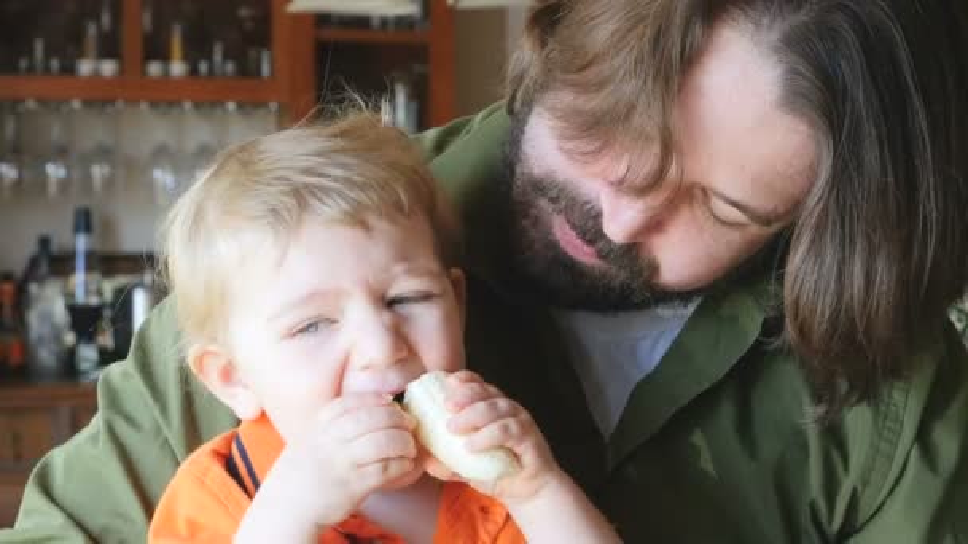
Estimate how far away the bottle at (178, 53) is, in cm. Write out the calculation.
Endpoints: (178, 22), (178, 77)
Physical size ≈ 16.7 cm
Apparent size = 77 - 22 = 55 px
Focal length ≈ 1230 px
Depth = focal length * physical size / apparent size = 1230 * 16.7 / 55 = 373.5 cm
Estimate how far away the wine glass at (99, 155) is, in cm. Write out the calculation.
Endpoints: (101, 105), (100, 194)
Physical size ≈ 28.3 cm
Apparent size = sqrt((101 - 100)^2 + (194 - 105)^2) = 89 px
Depth = focal length * physical size / apparent size = 1230 * 28.3 / 89 = 391.1 cm
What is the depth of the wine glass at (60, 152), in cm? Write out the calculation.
Endpoints: (58, 108), (63, 194)
Physical size ≈ 27.2 cm
Apparent size = sqrt((63 - 58)^2 + (194 - 108)^2) = 86 px
Depth = focal length * physical size / apparent size = 1230 * 27.2 / 86 = 389.0 cm
